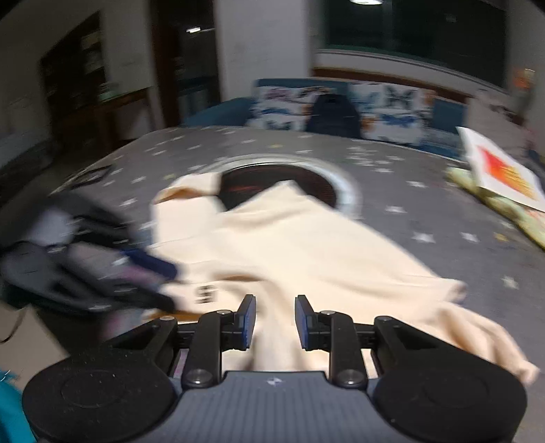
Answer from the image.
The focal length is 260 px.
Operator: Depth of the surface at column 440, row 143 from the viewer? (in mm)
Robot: 1552
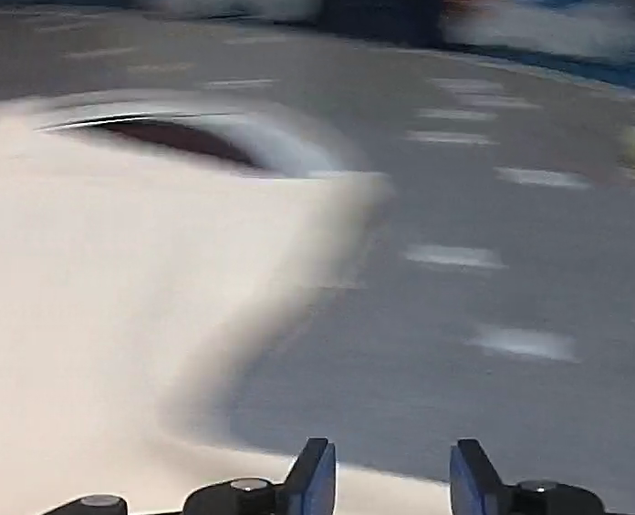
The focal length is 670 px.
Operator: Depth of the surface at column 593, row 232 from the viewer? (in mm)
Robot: 366
